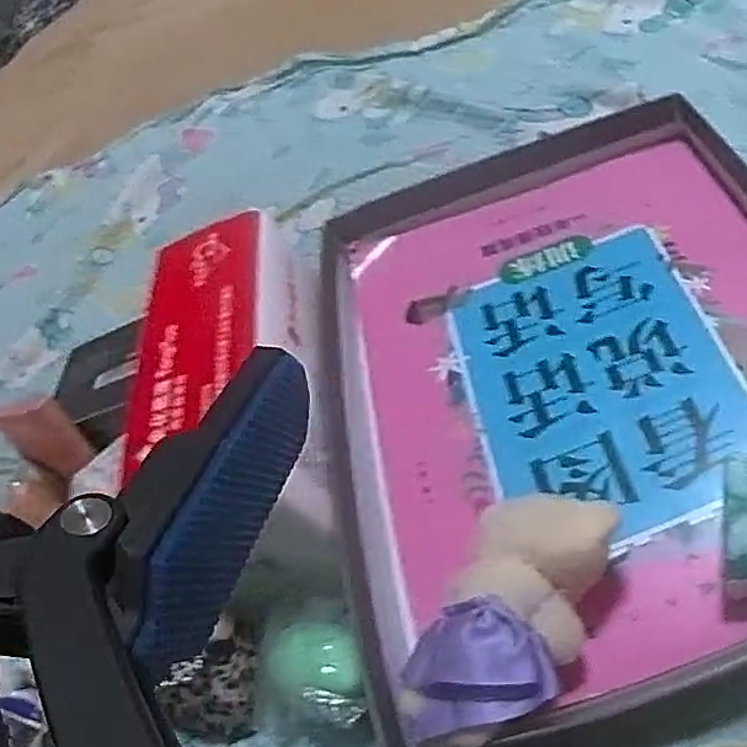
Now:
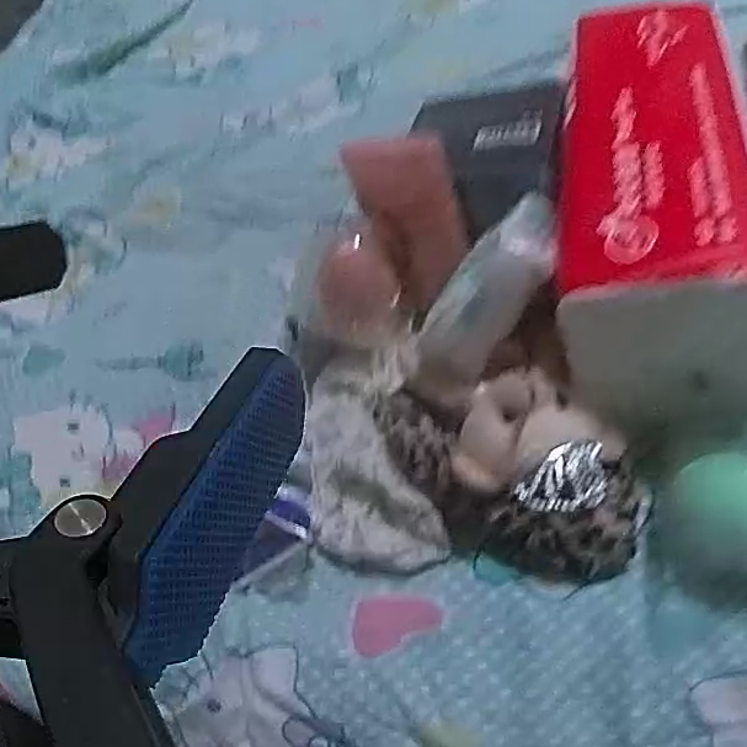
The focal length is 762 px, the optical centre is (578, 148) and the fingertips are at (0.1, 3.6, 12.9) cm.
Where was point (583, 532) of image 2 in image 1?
[206, 701]
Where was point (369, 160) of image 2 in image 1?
[8, 420]
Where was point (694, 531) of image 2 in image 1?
[279, 692]
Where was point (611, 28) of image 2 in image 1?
[175, 260]
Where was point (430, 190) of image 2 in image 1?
[63, 436]
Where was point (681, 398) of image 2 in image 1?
[266, 579]
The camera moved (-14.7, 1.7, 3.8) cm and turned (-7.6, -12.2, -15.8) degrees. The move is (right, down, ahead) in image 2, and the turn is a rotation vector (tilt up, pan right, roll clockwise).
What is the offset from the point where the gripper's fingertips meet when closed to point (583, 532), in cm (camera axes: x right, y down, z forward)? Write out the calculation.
Match in image 1: (206, 701)
Lens distortion: too large to triangulate
Depth by eye ≈ 23.2 cm
Right of the camera ≈ 0.2 cm
Down from the camera ≈ 12.8 cm
Offset = (right, down, depth) − fingertips = (0.2, 12.8, 23.2) − (0.1, 3.6, 12.9) = (0.1, 9.2, 10.3) cm
Between the fingers? no
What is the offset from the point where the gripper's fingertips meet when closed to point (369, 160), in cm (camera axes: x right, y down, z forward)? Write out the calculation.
Match in image 1: (8, 420)
Lens distortion: too large to triangulate
Depth by eye ≈ 30.5 cm
Right of the camera ≈ -8.6 cm
Down from the camera ≈ 0.5 cm
Offset = (right, down, depth) − fingertips = (-8.6, 0.5, 30.5) − (0.1, 3.6, 12.9) = (-8.7, -3.1, 17.6) cm
Between the fingers? no
